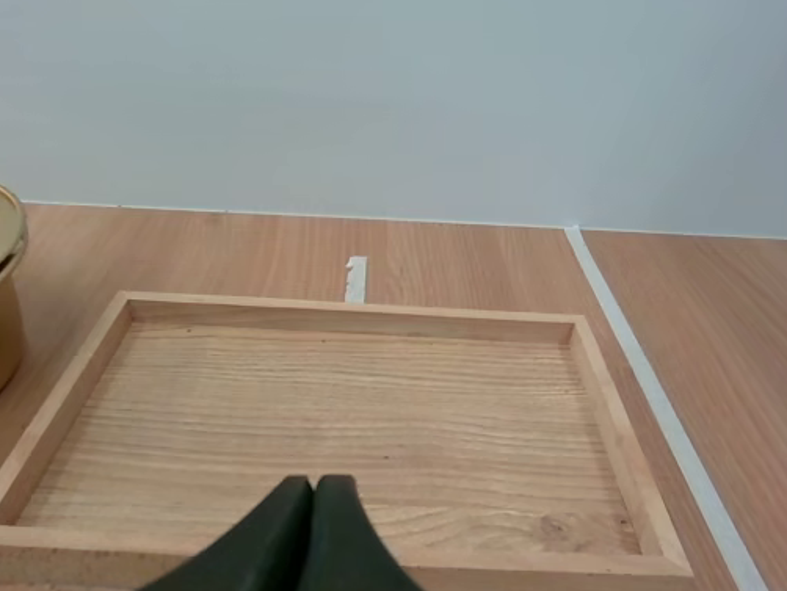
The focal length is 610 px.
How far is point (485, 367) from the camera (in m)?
0.322
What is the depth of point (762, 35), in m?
0.383
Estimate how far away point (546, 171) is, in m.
0.444
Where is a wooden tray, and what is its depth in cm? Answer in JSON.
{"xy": [482, 431], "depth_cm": 28.5}
